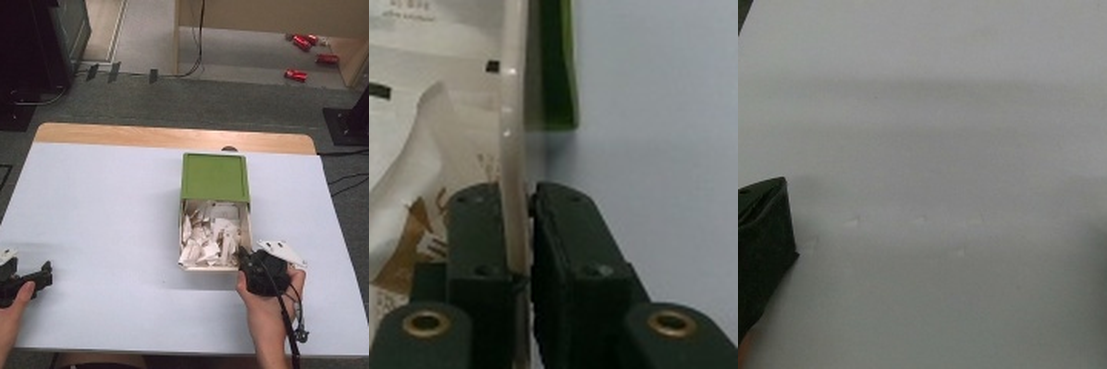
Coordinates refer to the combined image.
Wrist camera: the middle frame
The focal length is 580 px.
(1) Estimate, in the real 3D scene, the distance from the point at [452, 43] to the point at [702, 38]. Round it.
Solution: 13 cm
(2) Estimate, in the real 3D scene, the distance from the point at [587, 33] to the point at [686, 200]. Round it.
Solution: 8 cm
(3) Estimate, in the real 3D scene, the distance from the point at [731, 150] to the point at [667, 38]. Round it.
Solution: 5 cm
